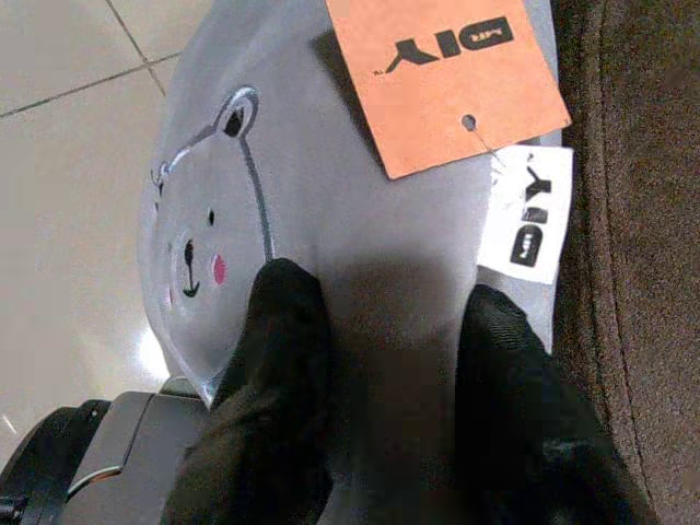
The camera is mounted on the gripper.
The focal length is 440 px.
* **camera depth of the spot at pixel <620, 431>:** 13 cm
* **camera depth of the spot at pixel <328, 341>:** 8 cm
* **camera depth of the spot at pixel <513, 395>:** 6 cm
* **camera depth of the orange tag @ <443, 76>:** 8 cm
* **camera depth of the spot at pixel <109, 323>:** 42 cm
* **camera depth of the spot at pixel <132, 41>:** 49 cm
